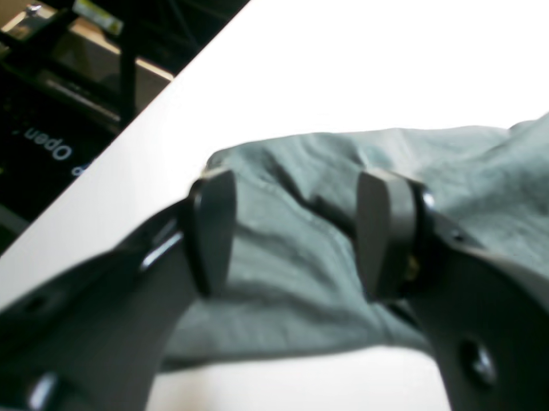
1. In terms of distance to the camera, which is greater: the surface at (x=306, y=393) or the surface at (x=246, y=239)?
The surface at (x=246, y=239)
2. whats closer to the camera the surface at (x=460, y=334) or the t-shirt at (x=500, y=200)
The surface at (x=460, y=334)
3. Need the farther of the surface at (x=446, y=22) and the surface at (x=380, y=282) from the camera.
The surface at (x=446, y=22)
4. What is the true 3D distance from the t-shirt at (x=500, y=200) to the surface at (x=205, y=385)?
263 millimeters
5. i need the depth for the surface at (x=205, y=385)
205 millimeters
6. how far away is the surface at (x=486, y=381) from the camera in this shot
61 millimeters
